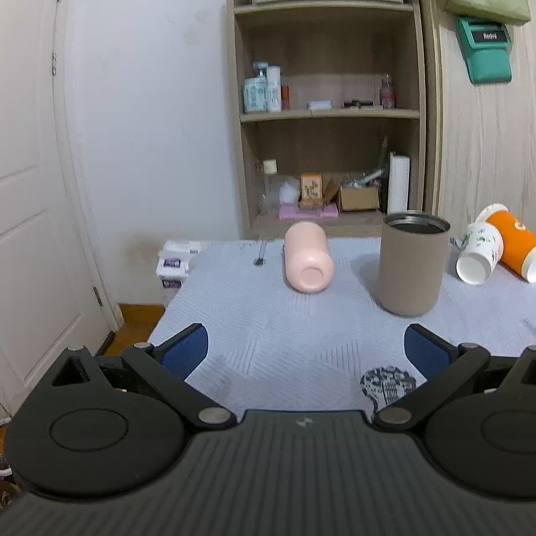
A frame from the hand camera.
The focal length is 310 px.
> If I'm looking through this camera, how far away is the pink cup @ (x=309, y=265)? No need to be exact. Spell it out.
Fourteen inches.
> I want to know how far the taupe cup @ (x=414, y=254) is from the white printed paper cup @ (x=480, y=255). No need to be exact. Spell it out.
Six inches.
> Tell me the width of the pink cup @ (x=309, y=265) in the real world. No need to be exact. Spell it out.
Two inches.
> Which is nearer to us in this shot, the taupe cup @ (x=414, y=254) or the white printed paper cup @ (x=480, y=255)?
The taupe cup.
